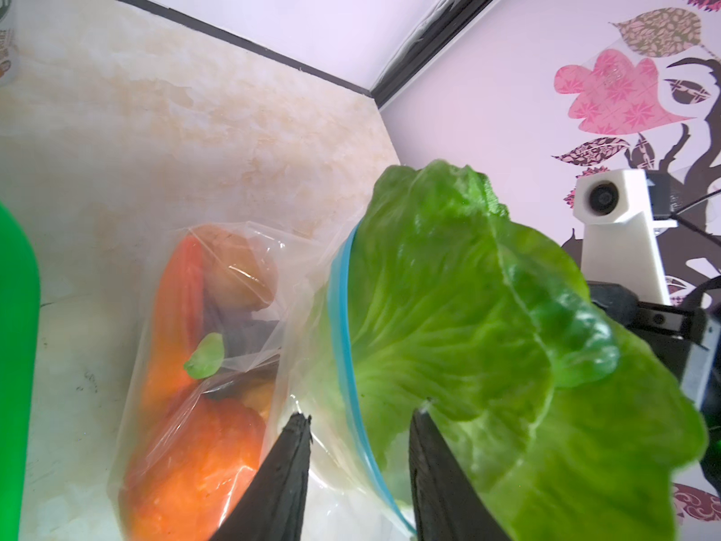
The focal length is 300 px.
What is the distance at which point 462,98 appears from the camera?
0.604 m

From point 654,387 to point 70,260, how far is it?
331 millimetres

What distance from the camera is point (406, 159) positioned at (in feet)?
2.309

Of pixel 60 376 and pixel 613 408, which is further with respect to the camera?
pixel 60 376

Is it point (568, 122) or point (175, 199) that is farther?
point (568, 122)

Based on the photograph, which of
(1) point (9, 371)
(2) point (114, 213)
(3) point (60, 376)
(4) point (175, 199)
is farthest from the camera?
(4) point (175, 199)

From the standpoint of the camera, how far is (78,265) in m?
0.220

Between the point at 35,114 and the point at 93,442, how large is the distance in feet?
0.768

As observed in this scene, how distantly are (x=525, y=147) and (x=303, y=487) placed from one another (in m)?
0.626

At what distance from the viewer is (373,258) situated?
115mm

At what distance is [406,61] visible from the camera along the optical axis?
25.23 inches

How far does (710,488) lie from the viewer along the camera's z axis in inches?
19.36

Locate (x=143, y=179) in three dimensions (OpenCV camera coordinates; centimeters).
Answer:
(-19.8, -7.8, 26.9)

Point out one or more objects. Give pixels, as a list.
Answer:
- blue zipper [344, 328]
- zip-top bag [294, 281]

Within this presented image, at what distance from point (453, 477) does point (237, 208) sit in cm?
32.1

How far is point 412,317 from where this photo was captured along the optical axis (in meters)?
0.105

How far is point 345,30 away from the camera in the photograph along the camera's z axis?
0.523 meters

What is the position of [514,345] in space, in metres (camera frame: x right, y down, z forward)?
(0.044, 0.020, 0.089)
